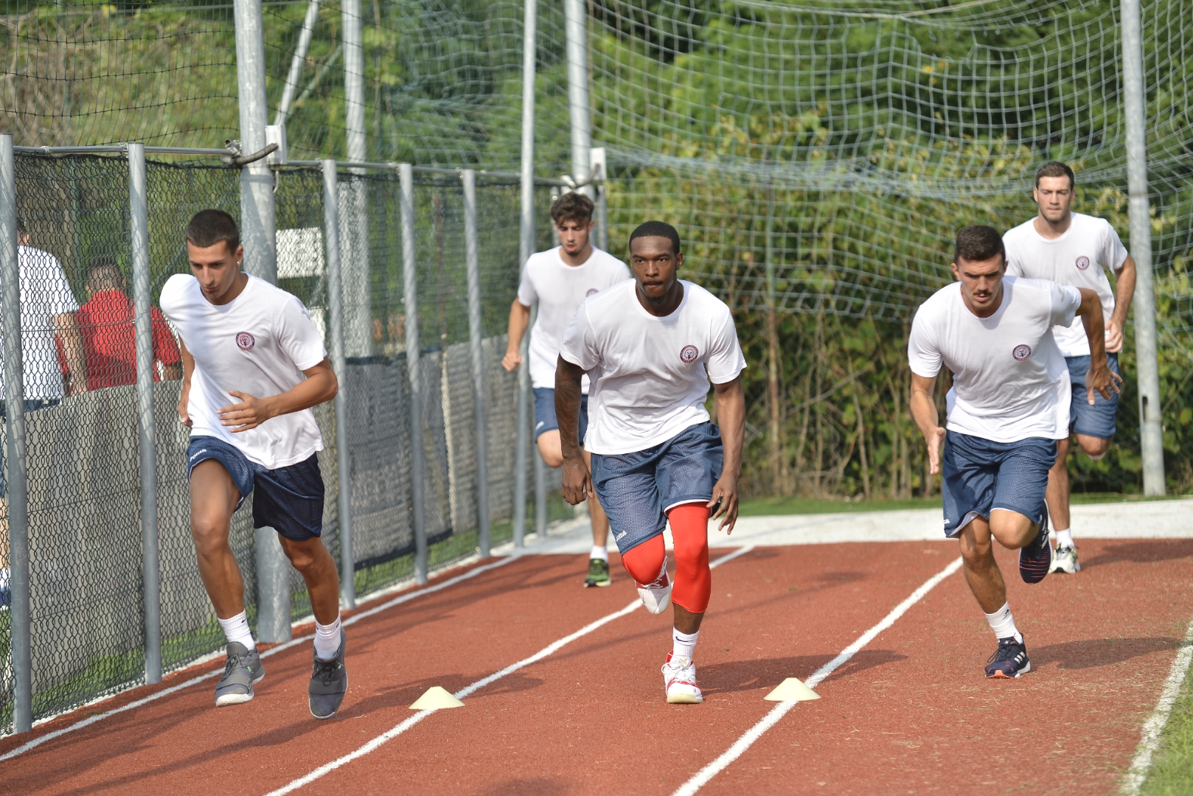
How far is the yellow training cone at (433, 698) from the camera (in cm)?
1230.5
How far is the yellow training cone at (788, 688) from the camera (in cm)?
1175.0
